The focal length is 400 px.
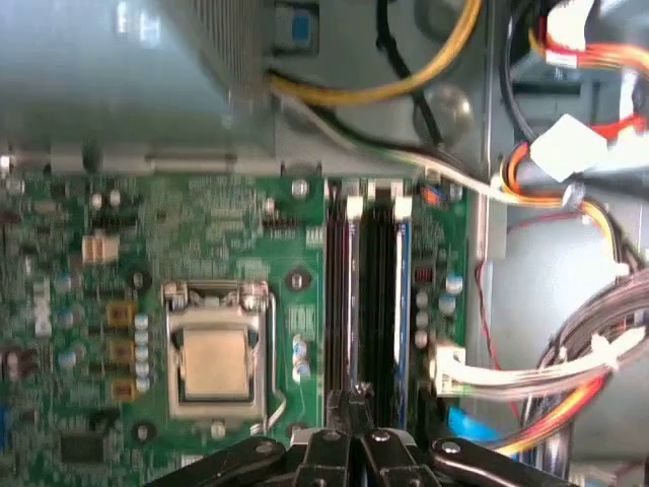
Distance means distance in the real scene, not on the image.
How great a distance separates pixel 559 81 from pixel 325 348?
172 millimetres

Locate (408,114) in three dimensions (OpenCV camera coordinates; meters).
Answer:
(0.043, -0.068, 0.201)

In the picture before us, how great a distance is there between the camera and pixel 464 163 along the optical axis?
18.4cm

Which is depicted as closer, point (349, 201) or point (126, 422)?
point (349, 201)

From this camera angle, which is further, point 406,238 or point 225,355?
point 225,355

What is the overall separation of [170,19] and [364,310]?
149 mm

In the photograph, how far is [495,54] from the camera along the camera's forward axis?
195 mm

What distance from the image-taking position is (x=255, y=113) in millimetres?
138

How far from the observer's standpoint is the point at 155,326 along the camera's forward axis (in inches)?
7.55

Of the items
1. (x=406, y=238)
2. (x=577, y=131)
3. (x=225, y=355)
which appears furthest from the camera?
(x=225, y=355)

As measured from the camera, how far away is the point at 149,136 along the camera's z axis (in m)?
0.145

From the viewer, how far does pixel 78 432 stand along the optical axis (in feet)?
0.647

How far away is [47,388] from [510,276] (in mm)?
242

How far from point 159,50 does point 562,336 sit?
0.536ft

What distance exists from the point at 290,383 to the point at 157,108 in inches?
5.54

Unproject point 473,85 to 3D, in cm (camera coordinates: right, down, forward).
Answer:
(7.5, -8.2, 20.0)

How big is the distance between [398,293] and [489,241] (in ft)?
0.201

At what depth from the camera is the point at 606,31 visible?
0.464ft

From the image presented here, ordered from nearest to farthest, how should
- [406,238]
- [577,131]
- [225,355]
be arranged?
[577,131]
[406,238]
[225,355]

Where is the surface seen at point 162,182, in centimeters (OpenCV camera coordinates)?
(-7.6, -3.2, 19.0)

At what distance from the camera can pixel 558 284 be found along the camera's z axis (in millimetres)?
214

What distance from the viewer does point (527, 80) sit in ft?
0.633

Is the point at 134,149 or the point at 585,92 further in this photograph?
the point at 585,92
